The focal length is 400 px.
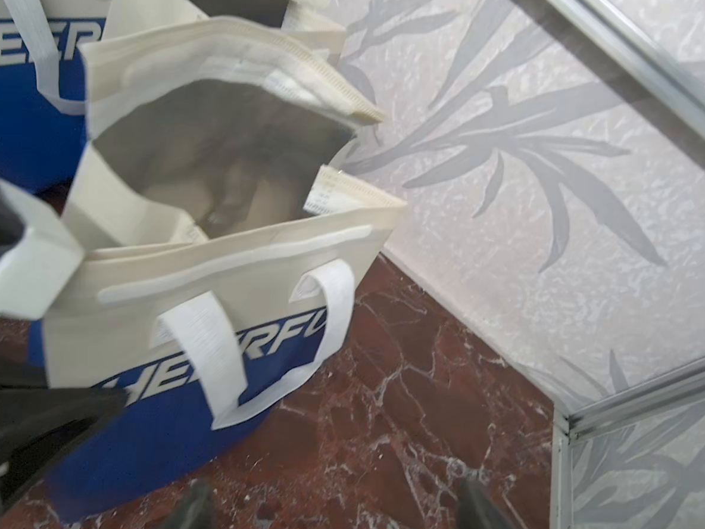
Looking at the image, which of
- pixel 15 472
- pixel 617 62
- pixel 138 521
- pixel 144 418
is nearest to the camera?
pixel 15 472

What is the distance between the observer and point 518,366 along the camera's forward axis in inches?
28.21

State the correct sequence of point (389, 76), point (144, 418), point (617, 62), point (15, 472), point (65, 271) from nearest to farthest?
point (65, 271) → point (15, 472) → point (144, 418) → point (617, 62) → point (389, 76)

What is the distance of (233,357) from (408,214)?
0.500m

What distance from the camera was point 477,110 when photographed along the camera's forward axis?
0.549 meters

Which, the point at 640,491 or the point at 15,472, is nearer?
the point at 15,472

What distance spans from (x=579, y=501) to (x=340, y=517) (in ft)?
1.478

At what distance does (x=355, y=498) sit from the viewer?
0.420 metres

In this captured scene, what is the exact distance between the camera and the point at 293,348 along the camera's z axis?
253mm

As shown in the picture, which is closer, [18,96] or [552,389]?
[18,96]

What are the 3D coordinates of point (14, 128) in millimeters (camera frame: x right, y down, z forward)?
(-290, -108, 331)

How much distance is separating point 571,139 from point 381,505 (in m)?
0.470

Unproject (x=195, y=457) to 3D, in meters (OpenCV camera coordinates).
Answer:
(-0.133, 0.152, 0.330)

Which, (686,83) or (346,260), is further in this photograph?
(686,83)

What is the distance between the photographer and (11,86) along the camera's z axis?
0.312 meters

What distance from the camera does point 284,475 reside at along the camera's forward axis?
1.296ft

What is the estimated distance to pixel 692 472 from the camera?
1.770 ft

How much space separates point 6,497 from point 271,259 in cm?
14.5

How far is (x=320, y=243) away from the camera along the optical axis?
214mm

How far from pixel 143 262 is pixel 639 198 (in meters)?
0.587

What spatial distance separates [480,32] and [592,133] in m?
0.180

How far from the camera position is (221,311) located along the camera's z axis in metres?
0.195

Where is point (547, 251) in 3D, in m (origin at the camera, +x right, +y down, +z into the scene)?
(0.286, -0.018, 0.608)
